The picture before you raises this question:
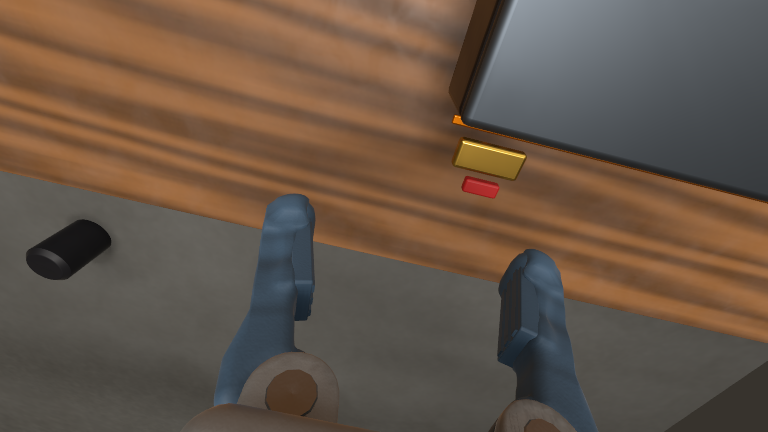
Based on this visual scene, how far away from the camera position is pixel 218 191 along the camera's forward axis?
1.250ft

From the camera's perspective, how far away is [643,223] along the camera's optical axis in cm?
36.3

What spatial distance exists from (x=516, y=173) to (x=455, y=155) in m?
0.047

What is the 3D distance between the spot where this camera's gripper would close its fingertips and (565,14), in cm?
16.4

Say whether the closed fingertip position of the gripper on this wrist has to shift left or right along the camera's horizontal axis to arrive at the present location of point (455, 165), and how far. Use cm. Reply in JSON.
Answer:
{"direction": "right", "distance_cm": 4.2}

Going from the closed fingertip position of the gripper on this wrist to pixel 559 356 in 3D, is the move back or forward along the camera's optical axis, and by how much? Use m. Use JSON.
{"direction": "back", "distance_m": 0.039}

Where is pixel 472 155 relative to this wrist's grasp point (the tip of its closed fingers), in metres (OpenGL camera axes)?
(0.053, 0.054, -0.107)

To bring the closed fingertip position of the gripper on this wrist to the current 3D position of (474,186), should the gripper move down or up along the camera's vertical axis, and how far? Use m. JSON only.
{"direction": "up", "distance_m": 0.032}

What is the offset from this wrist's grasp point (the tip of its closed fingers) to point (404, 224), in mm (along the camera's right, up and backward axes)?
(14, 0, -265)

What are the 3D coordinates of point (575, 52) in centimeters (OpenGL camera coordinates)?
(11.3, 9.7, -19.0)

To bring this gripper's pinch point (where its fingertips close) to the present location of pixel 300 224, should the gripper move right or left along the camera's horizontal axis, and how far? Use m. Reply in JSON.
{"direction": "left", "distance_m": 0.037}

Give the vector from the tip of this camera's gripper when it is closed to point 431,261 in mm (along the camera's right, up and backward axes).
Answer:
(51, -48, -292)

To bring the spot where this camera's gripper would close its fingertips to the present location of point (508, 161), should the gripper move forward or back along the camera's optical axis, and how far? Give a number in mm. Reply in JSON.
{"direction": "forward", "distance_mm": 107}

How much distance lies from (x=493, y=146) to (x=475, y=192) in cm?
3.5

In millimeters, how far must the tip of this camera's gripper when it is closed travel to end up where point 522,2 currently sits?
156

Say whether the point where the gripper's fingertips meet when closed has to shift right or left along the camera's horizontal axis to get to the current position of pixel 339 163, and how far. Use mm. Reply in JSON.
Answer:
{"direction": "left", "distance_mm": 59}

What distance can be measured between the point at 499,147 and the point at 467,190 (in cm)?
3.7

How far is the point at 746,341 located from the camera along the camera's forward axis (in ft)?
5.332

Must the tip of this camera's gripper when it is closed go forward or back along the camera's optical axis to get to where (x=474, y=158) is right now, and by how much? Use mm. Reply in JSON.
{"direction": "forward", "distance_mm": 108}

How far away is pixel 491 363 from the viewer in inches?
73.34
